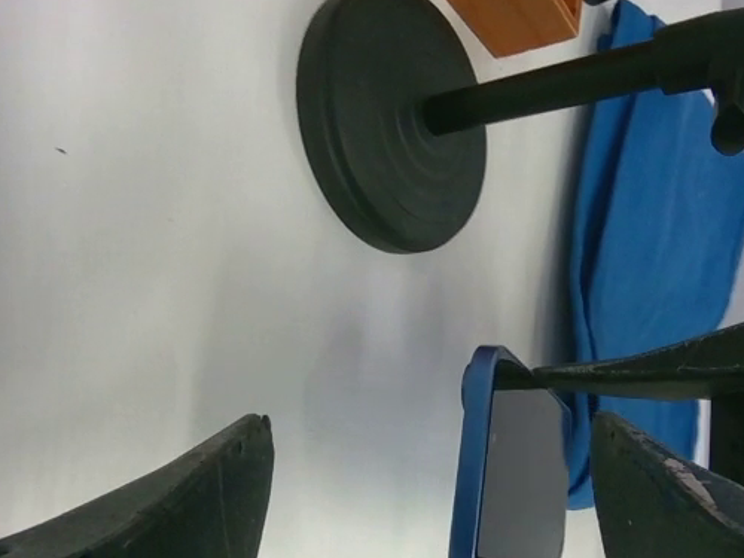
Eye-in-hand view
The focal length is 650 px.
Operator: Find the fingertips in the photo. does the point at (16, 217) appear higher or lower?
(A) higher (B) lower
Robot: A
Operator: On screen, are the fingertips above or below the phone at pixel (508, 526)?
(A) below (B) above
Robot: B
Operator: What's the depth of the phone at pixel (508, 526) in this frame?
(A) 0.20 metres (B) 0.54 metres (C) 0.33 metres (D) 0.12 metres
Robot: A
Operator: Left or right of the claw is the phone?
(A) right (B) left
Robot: A
